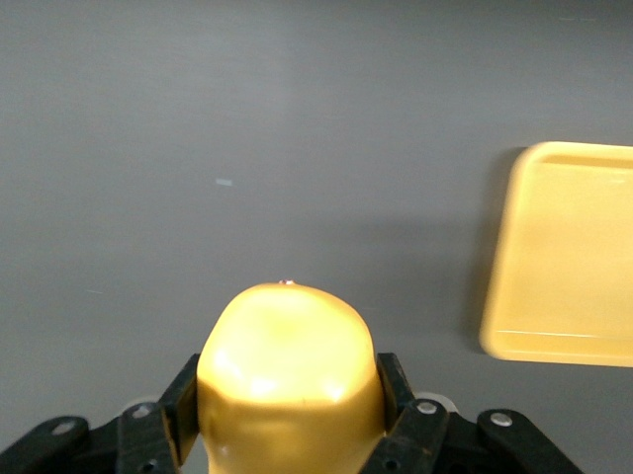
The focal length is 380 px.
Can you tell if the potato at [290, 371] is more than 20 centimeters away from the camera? no
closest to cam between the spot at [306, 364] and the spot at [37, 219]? The spot at [306, 364] is nearer.
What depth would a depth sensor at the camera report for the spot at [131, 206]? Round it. 45 centimeters or so.
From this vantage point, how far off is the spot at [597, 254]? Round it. 45 centimeters or so.
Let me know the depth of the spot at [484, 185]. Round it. It's roughly 44 centimeters from the lens.
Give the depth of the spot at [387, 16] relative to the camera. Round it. Approximately 40 centimeters.
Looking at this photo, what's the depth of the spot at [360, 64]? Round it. About 41 centimeters.
